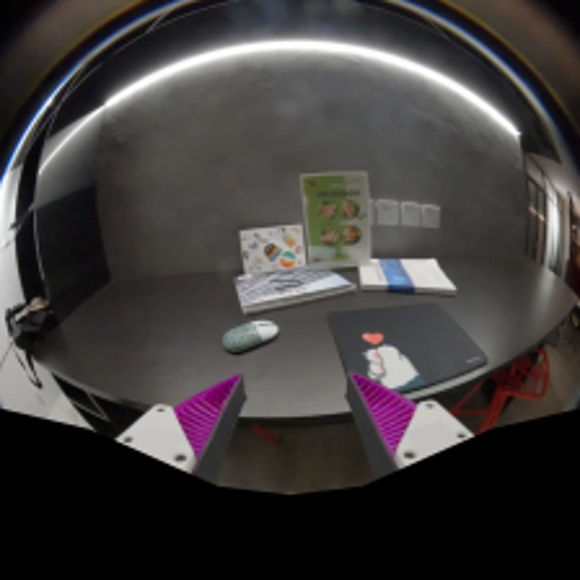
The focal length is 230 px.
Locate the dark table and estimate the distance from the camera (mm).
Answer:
(156, 324), 489 mm

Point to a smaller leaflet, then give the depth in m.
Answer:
[270,249], 0.752 m

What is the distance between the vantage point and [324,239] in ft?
2.339

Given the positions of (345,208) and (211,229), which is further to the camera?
(211,229)

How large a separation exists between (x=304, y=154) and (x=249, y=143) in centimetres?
18.8

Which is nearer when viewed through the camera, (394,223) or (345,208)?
(345,208)

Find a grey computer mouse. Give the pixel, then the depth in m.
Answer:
(252, 335), 0.402 m

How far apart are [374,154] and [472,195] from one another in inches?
20.66

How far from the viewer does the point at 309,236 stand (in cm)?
71.0

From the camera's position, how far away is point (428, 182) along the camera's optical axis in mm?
685

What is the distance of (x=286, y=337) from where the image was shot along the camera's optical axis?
0.434m

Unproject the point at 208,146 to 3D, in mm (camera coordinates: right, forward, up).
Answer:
(-286, 637, 500)

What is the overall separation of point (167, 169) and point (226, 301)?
1.841ft

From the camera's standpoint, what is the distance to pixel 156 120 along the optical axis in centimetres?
56.3

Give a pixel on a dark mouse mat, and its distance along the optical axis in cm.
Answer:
[415,345], 37.1 cm

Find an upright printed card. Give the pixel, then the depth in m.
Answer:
[335,213], 0.676 m

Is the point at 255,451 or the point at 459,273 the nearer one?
the point at 459,273

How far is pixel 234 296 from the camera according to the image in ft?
2.035

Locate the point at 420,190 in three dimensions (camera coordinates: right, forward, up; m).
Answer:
(0.499, 0.701, 0.379)

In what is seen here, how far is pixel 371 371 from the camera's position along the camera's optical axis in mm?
328

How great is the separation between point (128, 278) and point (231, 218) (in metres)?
0.569

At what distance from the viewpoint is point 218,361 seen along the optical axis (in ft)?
1.235
